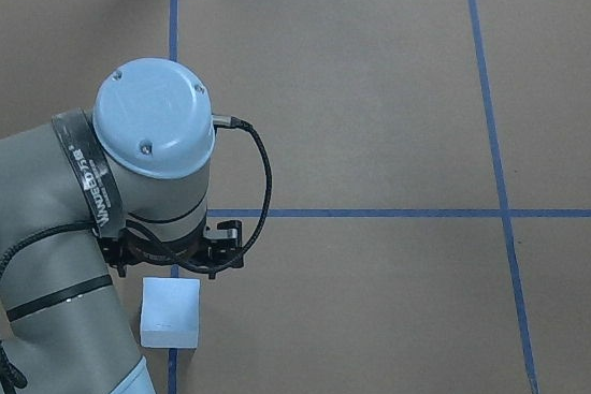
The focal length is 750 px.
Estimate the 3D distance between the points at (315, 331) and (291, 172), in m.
0.21
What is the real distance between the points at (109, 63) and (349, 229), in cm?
38.0
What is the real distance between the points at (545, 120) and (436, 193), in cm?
18.0
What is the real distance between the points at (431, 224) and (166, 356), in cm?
35.6
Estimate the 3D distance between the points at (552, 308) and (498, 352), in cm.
8.7
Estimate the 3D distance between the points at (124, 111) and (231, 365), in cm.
42.3
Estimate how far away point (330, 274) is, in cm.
87.5
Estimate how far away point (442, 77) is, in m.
0.98
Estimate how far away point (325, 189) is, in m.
0.91
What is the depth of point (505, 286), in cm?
87.0
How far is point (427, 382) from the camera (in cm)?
82.9
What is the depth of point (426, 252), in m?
0.89
